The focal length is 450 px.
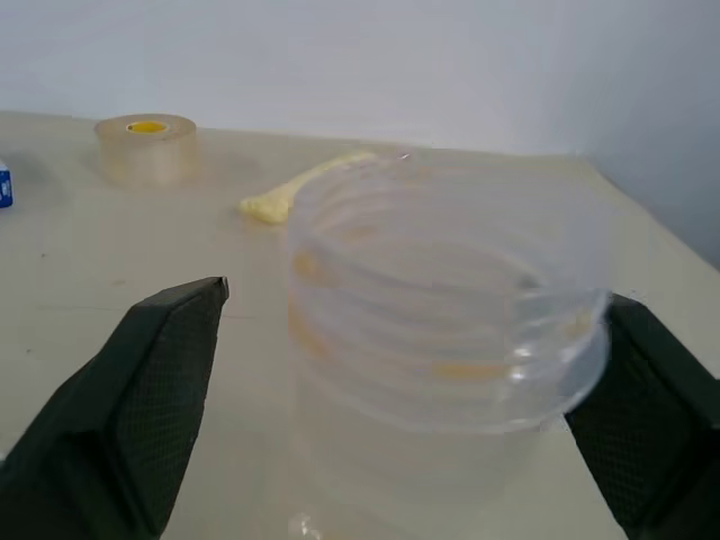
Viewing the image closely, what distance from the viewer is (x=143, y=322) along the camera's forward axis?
0.071 m

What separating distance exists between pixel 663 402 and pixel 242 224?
0.344 meters

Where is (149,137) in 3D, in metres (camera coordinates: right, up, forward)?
(-0.194, 0.124, 0.414)

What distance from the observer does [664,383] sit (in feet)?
0.215

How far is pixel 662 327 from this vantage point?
0.074 m

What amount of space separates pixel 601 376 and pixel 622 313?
12 millimetres

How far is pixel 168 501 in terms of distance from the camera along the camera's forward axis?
0.071 metres

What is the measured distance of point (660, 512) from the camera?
66mm

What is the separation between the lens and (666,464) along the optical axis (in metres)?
0.065

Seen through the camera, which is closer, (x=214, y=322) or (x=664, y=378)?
(x=664, y=378)

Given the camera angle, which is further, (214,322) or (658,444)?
(214,322)

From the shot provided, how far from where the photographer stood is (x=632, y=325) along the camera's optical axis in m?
0.074

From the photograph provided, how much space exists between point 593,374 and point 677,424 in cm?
1.6

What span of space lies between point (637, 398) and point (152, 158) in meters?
0.437

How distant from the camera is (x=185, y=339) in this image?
76 mm

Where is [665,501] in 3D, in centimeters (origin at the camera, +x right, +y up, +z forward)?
(4.6, -3.5, 6.5)

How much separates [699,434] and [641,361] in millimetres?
12

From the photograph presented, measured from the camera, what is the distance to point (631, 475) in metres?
0.071

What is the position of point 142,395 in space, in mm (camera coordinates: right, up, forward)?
(-30, -18, 63)
